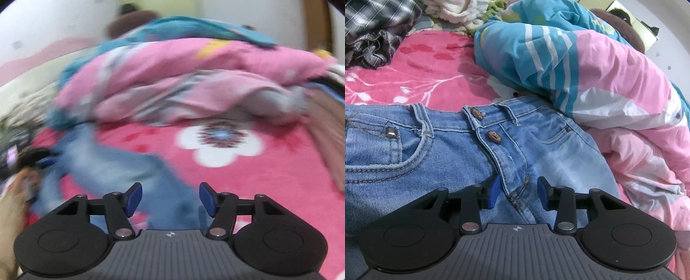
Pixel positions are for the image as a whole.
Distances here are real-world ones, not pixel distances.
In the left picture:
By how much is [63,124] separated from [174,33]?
1.843 feet

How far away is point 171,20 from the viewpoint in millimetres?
501

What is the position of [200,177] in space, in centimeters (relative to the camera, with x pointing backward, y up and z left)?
(-35.2, -6.2, -6.5)

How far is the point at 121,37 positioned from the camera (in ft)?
2.033

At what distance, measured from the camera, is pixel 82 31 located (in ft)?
3.575

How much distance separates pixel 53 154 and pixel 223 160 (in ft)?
1.694

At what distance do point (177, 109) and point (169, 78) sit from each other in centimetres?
10.8

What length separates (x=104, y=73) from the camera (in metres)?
0.461

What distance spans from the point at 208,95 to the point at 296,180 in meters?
0.330

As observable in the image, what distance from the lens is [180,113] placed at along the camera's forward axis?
0.487 metres

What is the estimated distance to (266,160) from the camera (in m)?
0.355

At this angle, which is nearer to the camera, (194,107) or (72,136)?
(194,107)

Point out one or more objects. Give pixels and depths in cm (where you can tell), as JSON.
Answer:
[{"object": "pink bedspread", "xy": [269, 176], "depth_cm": 31.9}, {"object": "white wall", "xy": [54, 26]}]

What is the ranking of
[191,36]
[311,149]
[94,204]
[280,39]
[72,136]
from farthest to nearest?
[280,39] > [72,136] > [191,36] > [311,149] > [94,204]

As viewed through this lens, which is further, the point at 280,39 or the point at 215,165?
the point at 280,39

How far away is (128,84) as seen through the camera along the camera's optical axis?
48.0cm

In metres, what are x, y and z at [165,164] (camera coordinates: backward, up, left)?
(-0.390, -0.038, 0.014)

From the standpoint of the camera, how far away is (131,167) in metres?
0.391
